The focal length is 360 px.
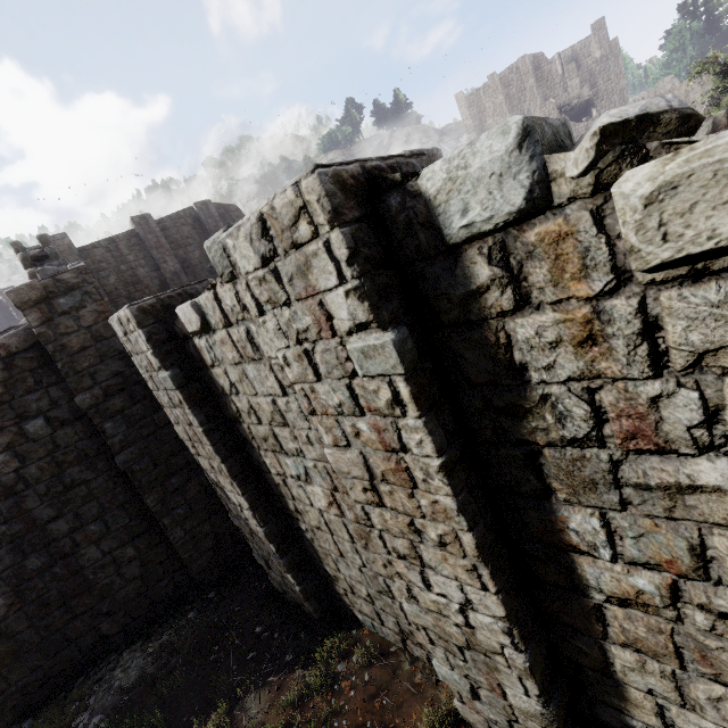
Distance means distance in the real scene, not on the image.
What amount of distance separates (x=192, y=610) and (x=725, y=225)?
10607mm

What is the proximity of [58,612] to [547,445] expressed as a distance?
10.1 meters

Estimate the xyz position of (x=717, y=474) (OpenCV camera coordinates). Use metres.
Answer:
(1.83, 0.57, 1.88)

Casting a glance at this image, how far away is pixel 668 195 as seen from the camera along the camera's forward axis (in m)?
1.48

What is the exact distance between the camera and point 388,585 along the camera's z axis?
496cm

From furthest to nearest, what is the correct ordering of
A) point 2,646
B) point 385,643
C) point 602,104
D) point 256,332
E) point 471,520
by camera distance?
point 602,104, point 2,646, point 385,643, point 256,332, point 471,520

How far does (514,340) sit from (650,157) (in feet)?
3.42

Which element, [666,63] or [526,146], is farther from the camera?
[666,63]

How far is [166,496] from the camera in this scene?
8.17m

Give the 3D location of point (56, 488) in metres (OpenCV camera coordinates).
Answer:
(-6.24, 2.53, 7.39)

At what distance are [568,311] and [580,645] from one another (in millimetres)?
3051

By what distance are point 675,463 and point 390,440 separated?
1686 millimetres

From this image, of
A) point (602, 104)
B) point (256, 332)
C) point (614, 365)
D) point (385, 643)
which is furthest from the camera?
point (602, 104)

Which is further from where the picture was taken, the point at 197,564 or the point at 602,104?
the point at 602,104

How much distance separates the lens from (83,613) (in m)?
7.69

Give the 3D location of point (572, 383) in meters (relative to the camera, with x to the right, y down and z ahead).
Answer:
(1.22, 0.12, 2.12)

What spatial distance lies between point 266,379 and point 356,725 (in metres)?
4.94

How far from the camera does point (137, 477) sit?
7855 mm

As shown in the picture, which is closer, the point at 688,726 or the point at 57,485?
the point at 688,726

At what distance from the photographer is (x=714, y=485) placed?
6.27ft

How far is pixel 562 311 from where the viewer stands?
1.97 meters

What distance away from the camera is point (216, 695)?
6.17 meters

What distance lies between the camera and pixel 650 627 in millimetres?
2596
